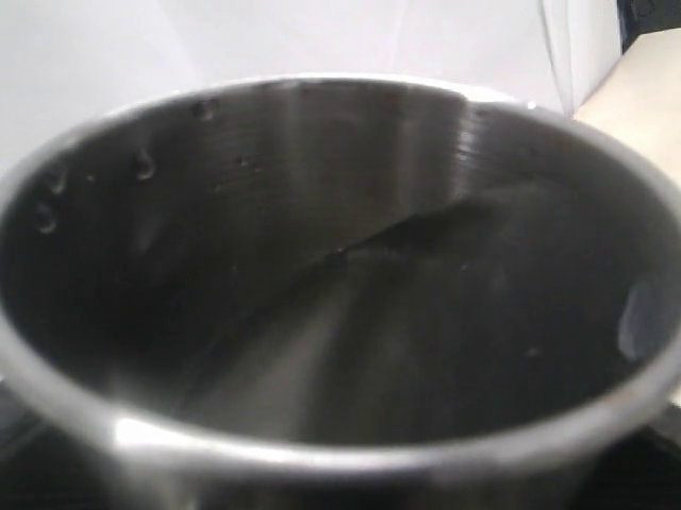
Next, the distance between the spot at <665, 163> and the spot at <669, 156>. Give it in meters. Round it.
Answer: 0.01 m.
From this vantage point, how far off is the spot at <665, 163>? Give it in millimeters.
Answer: 510 mm.
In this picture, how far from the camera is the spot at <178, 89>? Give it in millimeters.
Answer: 348 mm.
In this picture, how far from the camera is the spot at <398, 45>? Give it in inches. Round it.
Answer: 18 in.
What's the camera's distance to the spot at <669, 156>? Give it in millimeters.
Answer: 515 mm.
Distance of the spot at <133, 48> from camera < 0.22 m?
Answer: Nope.
